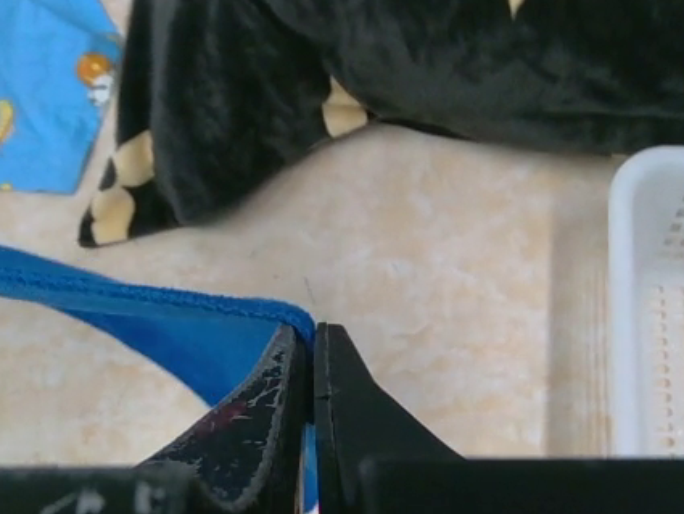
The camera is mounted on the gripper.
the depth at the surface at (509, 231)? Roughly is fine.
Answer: Somewhere near 52 centimeters.
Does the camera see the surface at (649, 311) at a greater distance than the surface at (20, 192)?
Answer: No.
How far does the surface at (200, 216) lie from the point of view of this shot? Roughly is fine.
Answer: The depth is 53 centimeters.
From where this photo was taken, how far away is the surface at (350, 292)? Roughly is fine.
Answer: It's roughly 52 centimeters from the lens.
